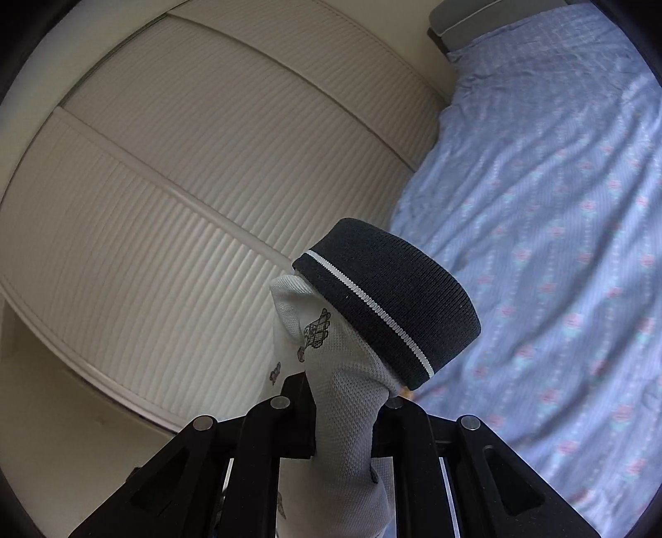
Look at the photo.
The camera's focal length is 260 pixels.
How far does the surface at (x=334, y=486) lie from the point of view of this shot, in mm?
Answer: 67
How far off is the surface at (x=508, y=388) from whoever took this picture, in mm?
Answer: 224
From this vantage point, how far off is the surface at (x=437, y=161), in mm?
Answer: 616
